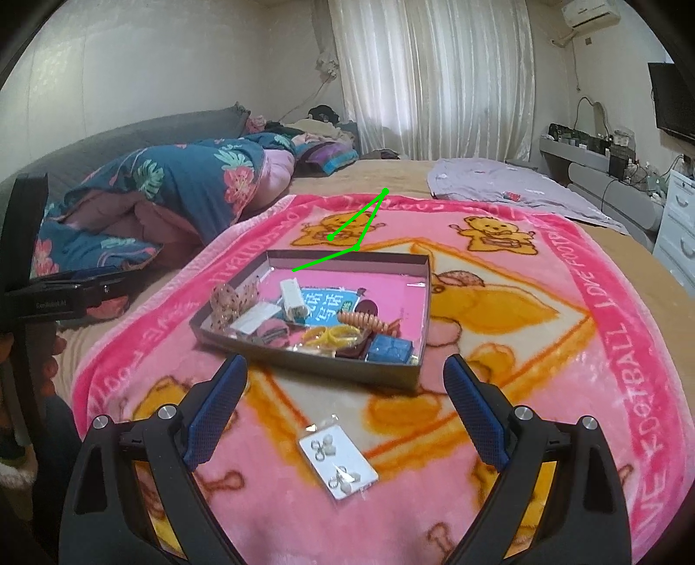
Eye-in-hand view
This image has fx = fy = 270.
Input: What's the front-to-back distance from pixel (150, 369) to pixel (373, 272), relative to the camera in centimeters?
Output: 15.5 cm.
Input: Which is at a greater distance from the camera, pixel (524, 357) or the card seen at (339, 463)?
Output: Pixel (524, 357).
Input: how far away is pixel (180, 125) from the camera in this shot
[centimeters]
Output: 127.1 cm.
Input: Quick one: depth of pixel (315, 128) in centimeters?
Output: 215.0 cm.
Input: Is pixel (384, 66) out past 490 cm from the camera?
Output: No.
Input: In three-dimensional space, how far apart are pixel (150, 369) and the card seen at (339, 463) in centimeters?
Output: 29.9 cm.
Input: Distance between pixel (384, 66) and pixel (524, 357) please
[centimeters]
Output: 288.9 cm.
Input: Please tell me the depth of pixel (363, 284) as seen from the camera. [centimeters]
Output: 42.5 cm.
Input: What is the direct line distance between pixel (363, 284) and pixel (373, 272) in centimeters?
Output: 3.6 cm.
